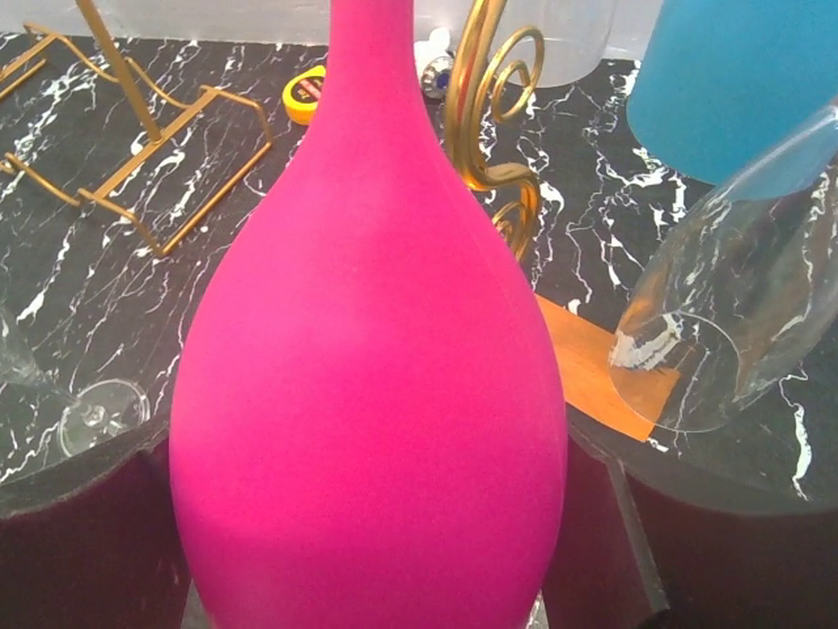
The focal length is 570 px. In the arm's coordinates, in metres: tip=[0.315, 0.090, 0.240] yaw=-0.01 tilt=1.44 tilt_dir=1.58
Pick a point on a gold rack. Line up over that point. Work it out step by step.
Gold rack: pixel (156, 140)
Going straight down, the gripper lands at: (372, 392)
Offset right in the image ≈ -0.208 m
Offset up in the image ≈ 0.329 m
Image right, in the arm's axes = (cos(yaw), sin(yaw)) = (cos(-0.01), sin(-0.01)) = (1.000, -0.010)
Image up, in the arm's axes = (-sin(yaw), cos(yaw)) = (0.010, 1.000)
Move = offset right * image right + offset up * image up = -0.208 * (1.000, -0.010) + 0.329 * (0.010, 1.000) = (-0.205, 0.331) m
Target = tip + move = (0.315, 0.090) + (-0.205, 0.331) = (0.110, 0.421) m
Length of the move = sqrt((-0.205)^2 + 0.331^2) = 0.389 m
Already lined up (within 0.02 m)? 0.389 >= 0.02, so no
